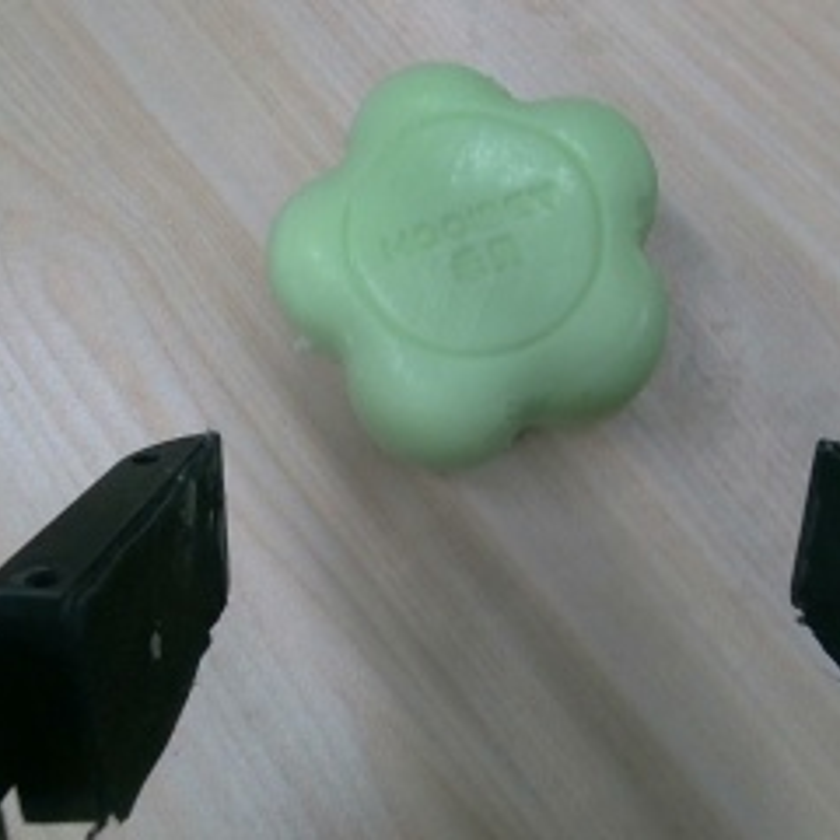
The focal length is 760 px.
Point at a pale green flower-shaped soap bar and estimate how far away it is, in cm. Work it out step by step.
Pixel: (460, 271)
Opposite edges: (467, 71), (467, 463)
Size in pixels = 463 - 71 = 392 px
True size ~ 6.3 cm
Distance from the camera = focal length * true size / size in pixels = 760 * 6.3 / 392 = 12.2 cm
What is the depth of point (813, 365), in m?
0.144
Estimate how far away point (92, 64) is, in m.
0.160
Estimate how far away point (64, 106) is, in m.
0.158
